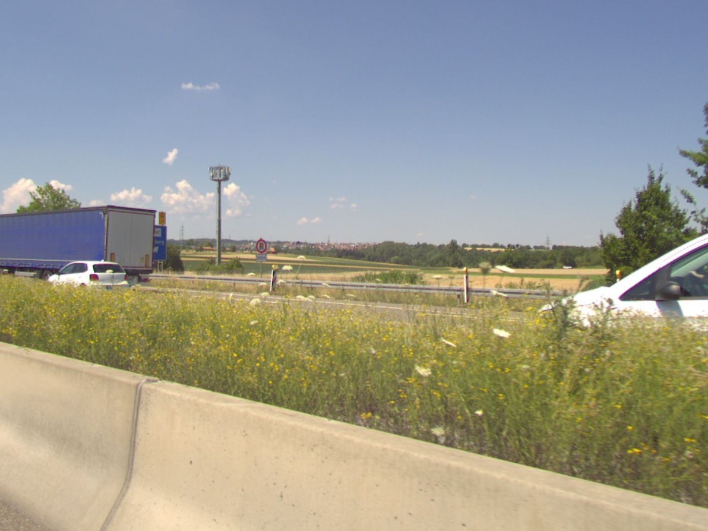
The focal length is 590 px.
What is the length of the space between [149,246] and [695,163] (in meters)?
22.0

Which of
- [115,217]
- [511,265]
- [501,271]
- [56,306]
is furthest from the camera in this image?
[115,217]

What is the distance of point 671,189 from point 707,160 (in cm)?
212

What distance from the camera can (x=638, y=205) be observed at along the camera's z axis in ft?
74.4

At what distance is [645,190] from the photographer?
2289cm

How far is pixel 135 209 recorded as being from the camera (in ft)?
84.3

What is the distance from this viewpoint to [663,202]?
73.1 ft

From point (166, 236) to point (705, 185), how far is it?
21.8 metres

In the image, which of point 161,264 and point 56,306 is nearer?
point 56,306

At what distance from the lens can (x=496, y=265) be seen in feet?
7.75

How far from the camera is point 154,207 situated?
26308 mm

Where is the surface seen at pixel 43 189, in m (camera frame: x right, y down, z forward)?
(-29.01, -6.81, 52.93)

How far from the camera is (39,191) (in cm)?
5233

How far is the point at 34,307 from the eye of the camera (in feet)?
20.3

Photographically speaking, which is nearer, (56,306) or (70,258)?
(56,306)

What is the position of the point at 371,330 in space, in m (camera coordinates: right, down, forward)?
(0.36, 1.41, 13.47)

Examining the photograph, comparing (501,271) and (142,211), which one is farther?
(142,211)

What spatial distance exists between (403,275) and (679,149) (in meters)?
13.0

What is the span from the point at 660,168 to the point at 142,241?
69.8 feet

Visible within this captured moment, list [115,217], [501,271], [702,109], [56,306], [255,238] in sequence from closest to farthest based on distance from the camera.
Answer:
1. [501,271]
2. [56,306]
3. [702,109]
4. [115,217]
5. [255,238]

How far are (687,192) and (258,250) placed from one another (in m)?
19.3

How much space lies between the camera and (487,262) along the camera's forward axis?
2.41 meters

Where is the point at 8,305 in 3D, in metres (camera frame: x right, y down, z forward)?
(-3.62, 0.41, 5.95)
